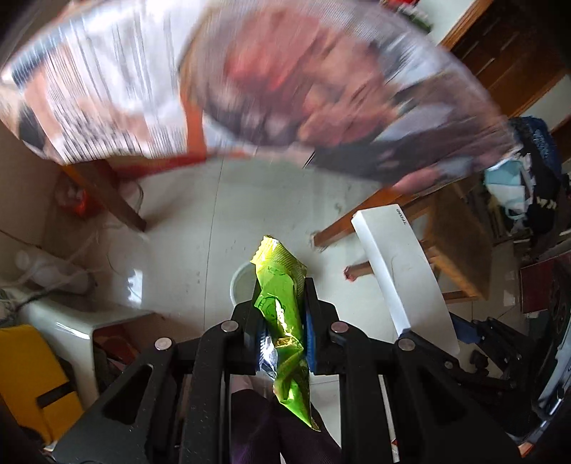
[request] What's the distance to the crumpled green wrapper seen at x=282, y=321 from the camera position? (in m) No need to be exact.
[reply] 0.09 metres.
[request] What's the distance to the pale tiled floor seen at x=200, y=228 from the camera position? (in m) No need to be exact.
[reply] 0.75 metres.
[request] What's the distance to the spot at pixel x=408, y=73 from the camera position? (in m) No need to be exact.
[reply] 0.13 metres.
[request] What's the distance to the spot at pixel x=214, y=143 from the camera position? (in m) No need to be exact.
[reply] 0.24 metres.
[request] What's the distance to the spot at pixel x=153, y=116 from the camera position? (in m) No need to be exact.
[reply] 0.18 metres.
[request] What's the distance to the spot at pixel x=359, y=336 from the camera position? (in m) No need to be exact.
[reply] 0.07 metres.
